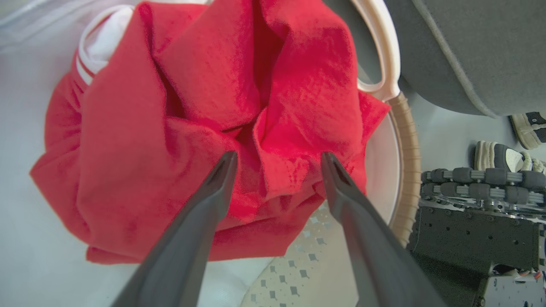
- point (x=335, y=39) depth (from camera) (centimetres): 9.5
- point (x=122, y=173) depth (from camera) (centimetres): 9.4
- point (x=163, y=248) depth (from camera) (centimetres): 5.9
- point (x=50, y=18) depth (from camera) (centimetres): 9.4
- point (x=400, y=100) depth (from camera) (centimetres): 12.8
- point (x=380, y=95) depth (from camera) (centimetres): 13.3
